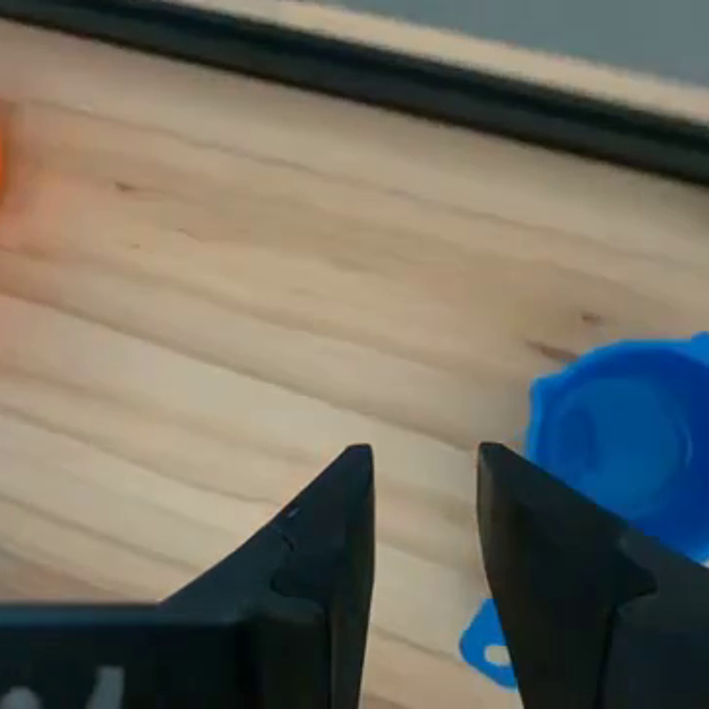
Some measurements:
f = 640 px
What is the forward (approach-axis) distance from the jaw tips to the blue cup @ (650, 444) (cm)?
It's 14.2 cm.

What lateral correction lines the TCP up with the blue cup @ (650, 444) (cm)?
For the blue cup @ (650, 444): 10.9 cm to the right.

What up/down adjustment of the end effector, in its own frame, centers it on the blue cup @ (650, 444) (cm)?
For the arm to point straight at the blue cup @ (650, 444), its up/down shift in the gripper's frame is 7.4 cm down.

